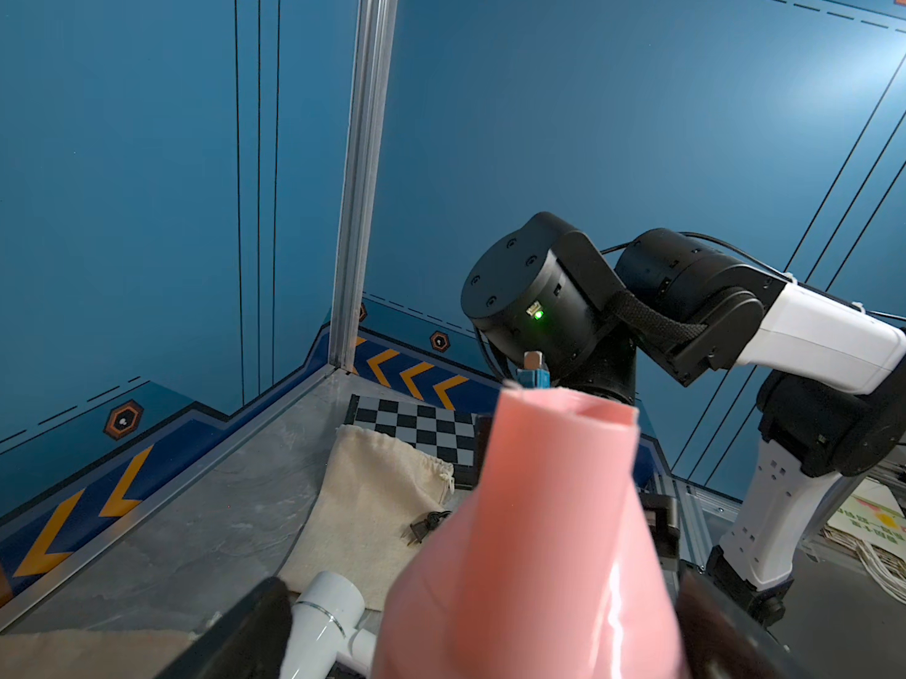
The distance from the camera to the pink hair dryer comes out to 2 in.
